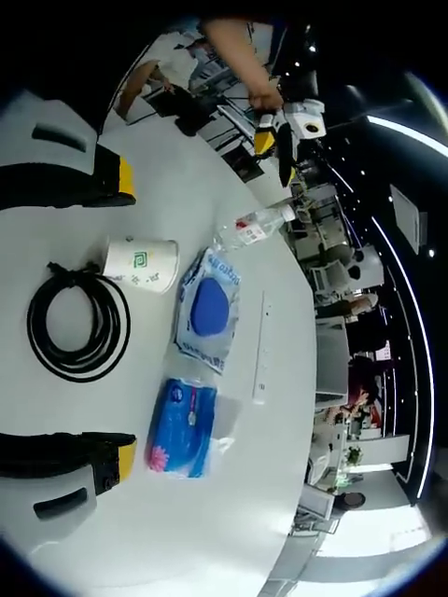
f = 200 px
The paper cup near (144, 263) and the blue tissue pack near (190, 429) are 22 centimeters apart.
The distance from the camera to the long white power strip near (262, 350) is 49 centimeters.
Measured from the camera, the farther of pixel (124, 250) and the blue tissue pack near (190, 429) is the blue tissue pack near (190, 429).
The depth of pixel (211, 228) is 42 centimeters.
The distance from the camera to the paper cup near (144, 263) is 20 centimeters.
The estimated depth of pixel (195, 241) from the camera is 37 centimeters.
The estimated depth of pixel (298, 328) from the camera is 77 centimeters.
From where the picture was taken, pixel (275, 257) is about 72 centimeters away.
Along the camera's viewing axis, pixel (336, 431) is 214 centimeters out.
